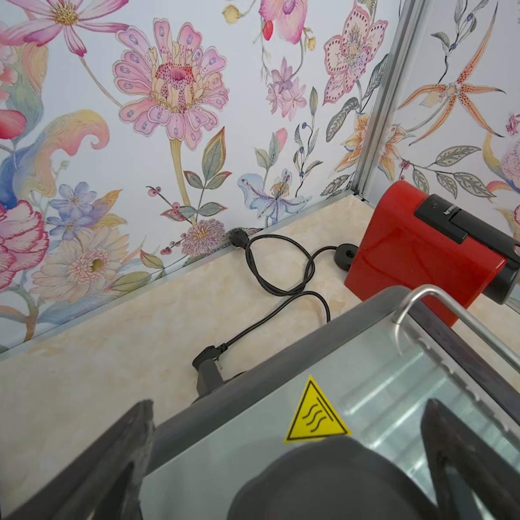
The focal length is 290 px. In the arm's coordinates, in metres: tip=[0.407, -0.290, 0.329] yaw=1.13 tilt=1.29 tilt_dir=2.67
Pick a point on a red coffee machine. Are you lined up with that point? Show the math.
Red coffee machine: at (427, 242)
Where the gripper would land, going straight down: (277, 460)
Offset right in the picture ≈ 0.212 m
Offset up in the picture ≈ 0.272 m
Picture right, in the arm's axes = (cos(yaw), sin(yaw)) = (cos(1.13), sin(1.13)) = (0.427, 0.904)
Picture up, in the arm's axes = (-sin(yaw), cos(yaw)) = (-0.904, 0.427)
Move = offset right * picture right + offset up * picture up = 0.212 * (0.427, 0.904) + 0.272 * (-0.904, 0.427) = (-0.155, 0.308) m
Goal = tip + move = (0.407, -0.290) + (-0.155, 0.308) = (0.252, 0.018) m
Length of the move = sqrt((-0.155)^2 + 0.308^2) = 0.345 m
Lined up (within 0.02 m)? 0.345 >= 0.02, so no
